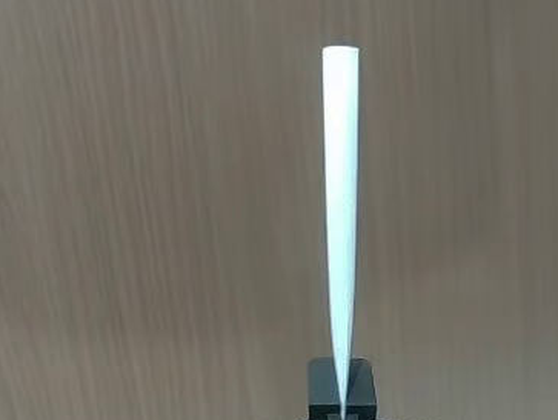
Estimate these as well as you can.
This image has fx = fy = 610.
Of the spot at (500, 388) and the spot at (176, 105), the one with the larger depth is the spot at (500, 388).
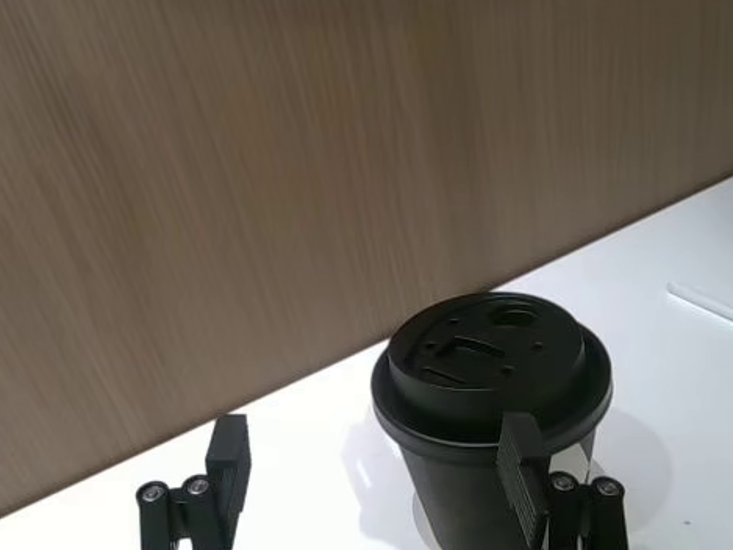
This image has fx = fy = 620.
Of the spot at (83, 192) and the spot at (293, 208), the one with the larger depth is the spot at (293, 208).
